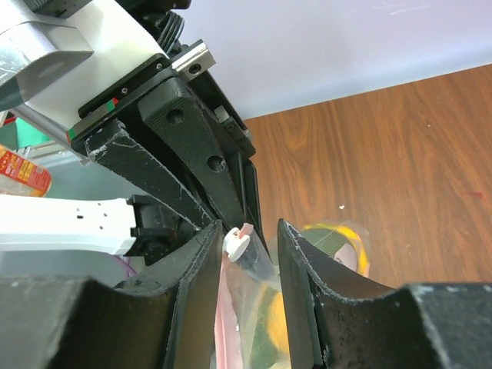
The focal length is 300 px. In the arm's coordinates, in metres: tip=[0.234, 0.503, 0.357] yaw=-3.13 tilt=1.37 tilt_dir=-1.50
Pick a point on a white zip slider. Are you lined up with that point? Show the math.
White zip slider: pixel (236, 243)
Spot straight below the gripper: (257, 236)
Offset right in the image ≈ -0.009 m
Offset up in the image ≈ -0.007 m
Image right, in the arm's axes = (cos(yaw), sin(yaw)) = (cos(-3.13), sin(-3.13)) = (-1.000, -0.012)
Image up, in the arm's axes = (-sin(yaw), cos(yaw)) = (0.012, -1.000)
Move = offset right × image right + offset up × image up = -0.009 × (-1.000, -0.012) + (-0.007) × (0.012, -1.000) = (0.009, 0.007) m
Target = tip + move = (0.234, 0.503) + (0.009, 0.007) = (0.243, 0.510) m
Distance to move = √(0.009² + 0.007²) = 0.011 m
Lined up (within 0.02 m)? 0.011 < 0.02, so yes
